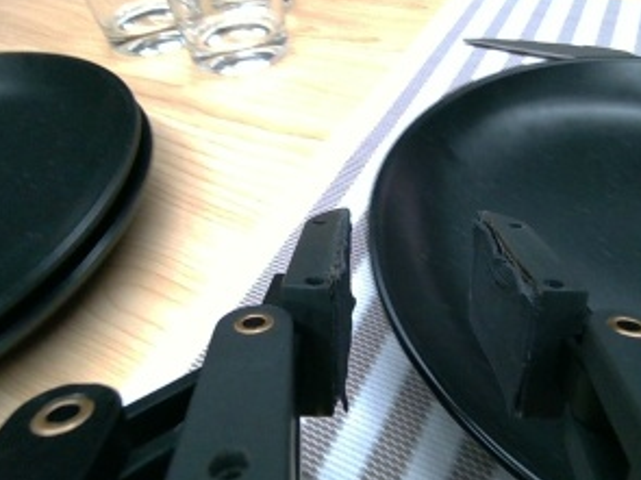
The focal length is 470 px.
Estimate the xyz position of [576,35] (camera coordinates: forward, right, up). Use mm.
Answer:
(282, 163, 131)

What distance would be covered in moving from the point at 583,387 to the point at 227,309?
0.134 metres

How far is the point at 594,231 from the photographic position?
170 millimetres

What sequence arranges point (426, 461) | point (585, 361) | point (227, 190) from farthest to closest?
point (227, 190), point (426, 461), point (585, 361)

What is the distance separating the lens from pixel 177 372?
0.164m

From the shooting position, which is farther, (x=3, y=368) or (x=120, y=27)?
(x=120, y=27)

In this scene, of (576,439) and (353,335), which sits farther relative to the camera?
(353,335)

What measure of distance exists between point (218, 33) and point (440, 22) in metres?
0.148

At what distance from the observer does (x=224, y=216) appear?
21.4cm

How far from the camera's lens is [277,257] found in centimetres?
19.3

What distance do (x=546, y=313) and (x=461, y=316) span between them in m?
0.078

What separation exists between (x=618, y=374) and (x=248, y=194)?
0.599 feet

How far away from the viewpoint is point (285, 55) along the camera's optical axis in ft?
1.007

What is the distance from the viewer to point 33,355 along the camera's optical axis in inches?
7.05

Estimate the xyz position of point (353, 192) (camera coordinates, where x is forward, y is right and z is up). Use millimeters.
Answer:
(212, 15, 22)

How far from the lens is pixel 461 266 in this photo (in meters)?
0.163

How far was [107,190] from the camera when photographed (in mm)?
175

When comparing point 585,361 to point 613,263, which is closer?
point 585,361

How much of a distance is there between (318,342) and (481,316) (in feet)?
0.125

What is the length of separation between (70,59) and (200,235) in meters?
0.123

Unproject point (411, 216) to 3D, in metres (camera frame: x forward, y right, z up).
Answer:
(0.172, 0.034, 0.009)

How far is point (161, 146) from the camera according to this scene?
0.839 feet

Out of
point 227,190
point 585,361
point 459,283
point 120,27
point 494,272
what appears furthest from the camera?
point 120,27
